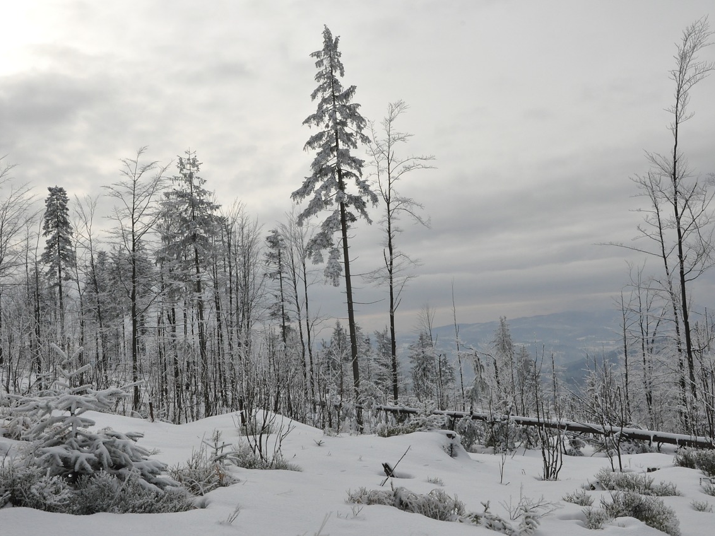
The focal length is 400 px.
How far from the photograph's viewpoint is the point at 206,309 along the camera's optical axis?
22096 mm

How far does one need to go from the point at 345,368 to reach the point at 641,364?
49.5ft

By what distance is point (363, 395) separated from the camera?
1470 centimetres

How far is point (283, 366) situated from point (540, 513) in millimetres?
5540

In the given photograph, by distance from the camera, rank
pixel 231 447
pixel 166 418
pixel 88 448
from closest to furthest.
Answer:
1. pixel 88 448
2. pixel 231 447
3. pixel 166 418

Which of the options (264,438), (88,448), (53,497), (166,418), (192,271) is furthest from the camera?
(192,271)

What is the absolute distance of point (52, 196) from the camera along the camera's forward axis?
99.7ft

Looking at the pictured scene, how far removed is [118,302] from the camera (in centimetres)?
2689

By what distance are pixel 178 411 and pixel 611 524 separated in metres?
13.4

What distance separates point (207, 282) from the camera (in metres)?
23.4

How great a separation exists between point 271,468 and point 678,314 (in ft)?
62.1

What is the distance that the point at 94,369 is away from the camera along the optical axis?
1549cm

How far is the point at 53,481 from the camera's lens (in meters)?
2.89

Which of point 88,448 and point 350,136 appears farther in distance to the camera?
point 350,136

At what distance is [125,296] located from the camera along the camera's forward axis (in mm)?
19461

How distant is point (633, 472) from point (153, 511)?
7052 mm

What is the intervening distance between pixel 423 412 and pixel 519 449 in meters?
2.56

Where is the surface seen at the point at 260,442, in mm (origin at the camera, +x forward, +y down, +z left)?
(5515, 2388, 1336)

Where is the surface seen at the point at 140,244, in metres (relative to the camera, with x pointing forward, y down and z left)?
(17.00, -0.98, 9.23)

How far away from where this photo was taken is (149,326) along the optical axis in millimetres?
20102

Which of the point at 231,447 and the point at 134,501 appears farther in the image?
the point at 231,447

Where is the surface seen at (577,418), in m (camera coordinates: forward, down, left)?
(12.09, 4.45, -6.50)

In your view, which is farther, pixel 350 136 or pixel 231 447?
pixel 350 136
